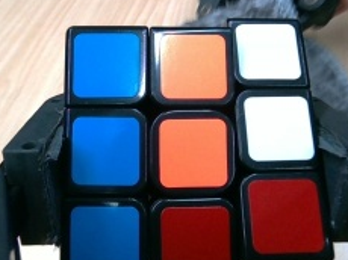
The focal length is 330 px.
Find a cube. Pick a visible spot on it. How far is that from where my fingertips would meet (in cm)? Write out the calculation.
Where the fingertips would meet: pixel (188, 128), depth ≈ 11.2 cm
Cube: pixel (191, 153), depth ≈ 8.1 cm
Forward = object depth - fingertip depth = 8.1 - 11.2 = -3.1 cm
Right of the fingertips ≈ -0.2 cm
Down from the fingertips ≈ 0.6 cm
Straight-line distance = sqrt(forward^2 + right^2 + down^2) = sqrt((-3.1)^2 + (-0.2)^2 + 0.6^2) = 3.2 cm
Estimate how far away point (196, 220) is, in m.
0.078
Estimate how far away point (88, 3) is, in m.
0.369
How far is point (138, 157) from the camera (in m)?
0.081
